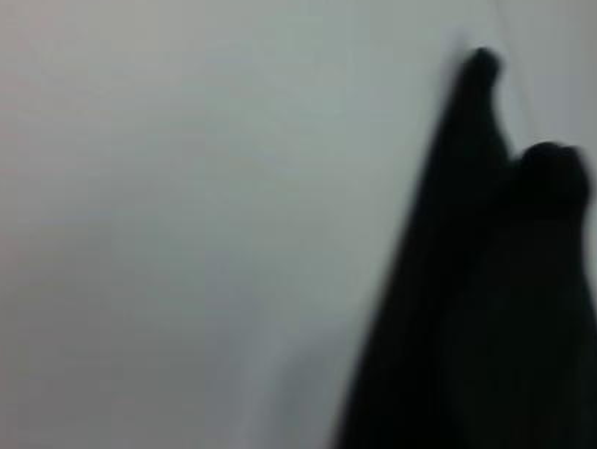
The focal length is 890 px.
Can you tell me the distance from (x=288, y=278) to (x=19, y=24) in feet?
0.27

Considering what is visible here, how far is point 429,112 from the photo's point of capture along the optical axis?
0.894 feet

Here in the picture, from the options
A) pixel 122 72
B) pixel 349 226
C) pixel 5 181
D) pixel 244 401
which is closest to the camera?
pixel 5 181

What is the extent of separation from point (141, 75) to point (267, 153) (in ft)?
0.14

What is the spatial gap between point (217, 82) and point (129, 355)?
0.190ft

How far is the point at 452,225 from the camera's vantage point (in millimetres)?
261

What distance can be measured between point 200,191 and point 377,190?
0.08m

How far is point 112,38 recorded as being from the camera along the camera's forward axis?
14.7 cm

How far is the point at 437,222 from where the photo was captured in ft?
0.85

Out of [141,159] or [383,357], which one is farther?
[383,357]

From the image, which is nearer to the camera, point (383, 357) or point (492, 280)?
point (383, 357)

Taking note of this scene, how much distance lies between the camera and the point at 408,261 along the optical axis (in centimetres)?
24.6

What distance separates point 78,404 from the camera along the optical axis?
5.26 inches

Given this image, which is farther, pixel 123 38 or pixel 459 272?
pixel 459 272

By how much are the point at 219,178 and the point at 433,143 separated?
0.388ft

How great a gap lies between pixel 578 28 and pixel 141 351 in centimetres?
37.5

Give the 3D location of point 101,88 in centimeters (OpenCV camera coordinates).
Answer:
(-3.2, -2.2, 14.4)

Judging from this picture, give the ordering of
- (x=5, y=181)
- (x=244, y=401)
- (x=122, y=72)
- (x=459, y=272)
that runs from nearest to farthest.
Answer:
(x=5, y=181), (x=122, y=72), (x=244, y=401), (x=459, y=272)

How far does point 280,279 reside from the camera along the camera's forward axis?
0.19 m

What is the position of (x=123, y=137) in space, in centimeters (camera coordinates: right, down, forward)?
(-2.9, -1.4, 14.8)

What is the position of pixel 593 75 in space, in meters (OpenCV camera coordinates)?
(0.157, -0.079, 0.482)

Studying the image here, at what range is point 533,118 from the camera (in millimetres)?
373

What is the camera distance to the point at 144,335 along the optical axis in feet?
0.49
